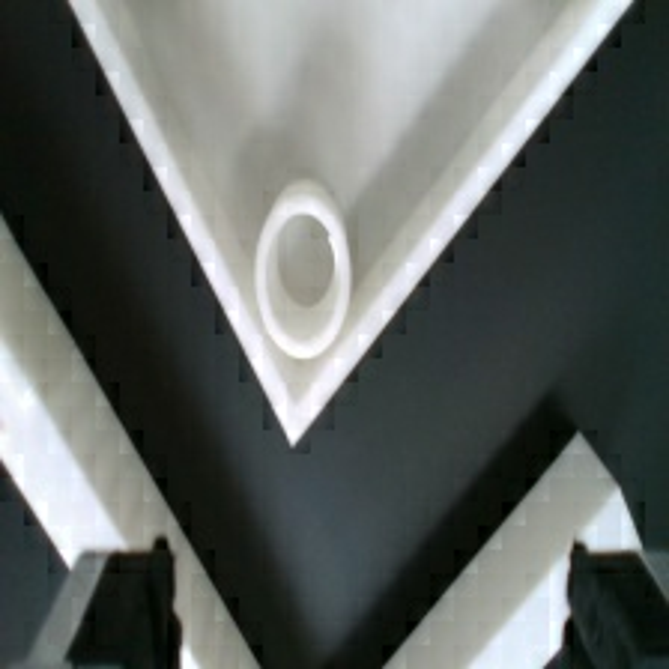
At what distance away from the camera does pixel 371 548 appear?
20.8 cm

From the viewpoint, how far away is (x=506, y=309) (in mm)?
194

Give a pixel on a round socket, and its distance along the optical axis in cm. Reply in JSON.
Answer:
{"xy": [300, 270], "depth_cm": 18.6}

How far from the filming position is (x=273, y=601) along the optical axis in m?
0.210

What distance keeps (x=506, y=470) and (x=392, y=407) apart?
53 mm

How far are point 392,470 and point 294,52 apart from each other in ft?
0.341

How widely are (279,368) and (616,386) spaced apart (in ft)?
0.474

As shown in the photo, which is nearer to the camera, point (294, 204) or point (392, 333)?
point (294, 204)

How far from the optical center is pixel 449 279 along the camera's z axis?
190 mm

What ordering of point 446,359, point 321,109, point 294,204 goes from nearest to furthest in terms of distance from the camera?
point 294,204, point 321,109, point 446,359

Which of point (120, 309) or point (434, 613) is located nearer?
point (120, 309)

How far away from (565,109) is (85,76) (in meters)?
0.180

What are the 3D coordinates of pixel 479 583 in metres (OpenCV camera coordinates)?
(0.060, 0.061, 0.201)

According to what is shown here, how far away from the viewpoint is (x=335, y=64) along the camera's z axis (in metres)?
0.173

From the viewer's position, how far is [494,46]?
0.175 m

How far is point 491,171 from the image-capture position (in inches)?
6.13

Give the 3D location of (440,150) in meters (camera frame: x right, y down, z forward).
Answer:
(0.039, -0.038, 0.180)

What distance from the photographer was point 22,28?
16.6 centimetres
